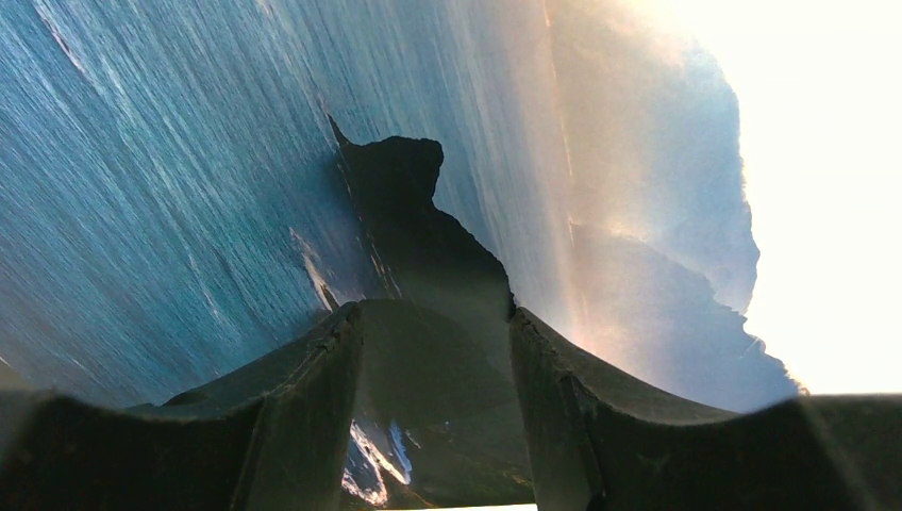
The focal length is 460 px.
Query: Which side of the fingers is the blue sea near column 180, row 226 on, and how far over (m)? Use signs: + is right.
Result: -0.084
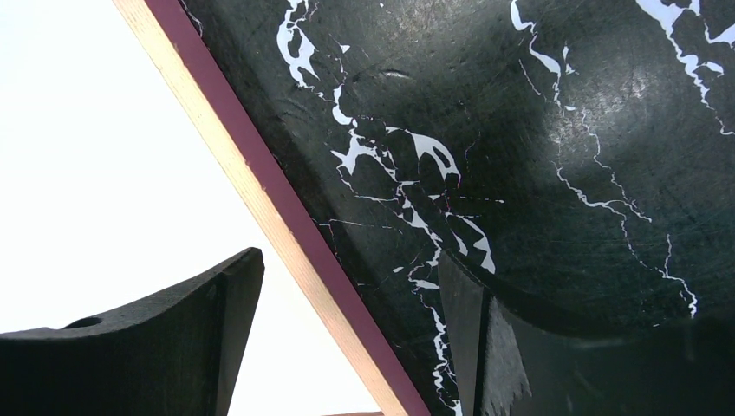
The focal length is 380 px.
Query: Which side of the fingers is the board near column 498, row 130 on, and how far over (m)? Use signs: + is right.
Result: 0.061
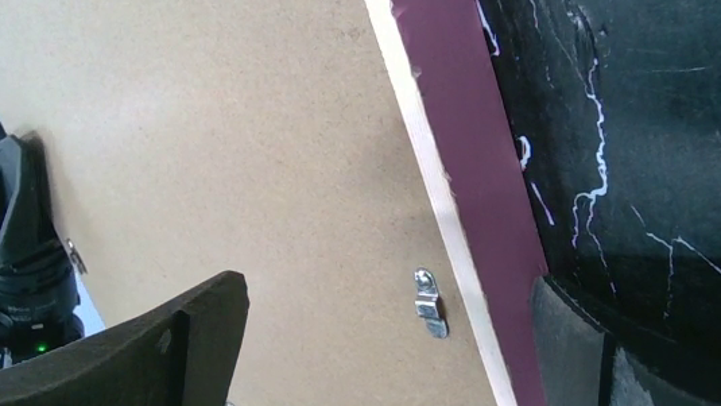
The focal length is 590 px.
Query: Which side of the fingers is the brown fibreboard backing near column 155, row 4 on, and how far over (m)? Positive means right.
Result: -0.088
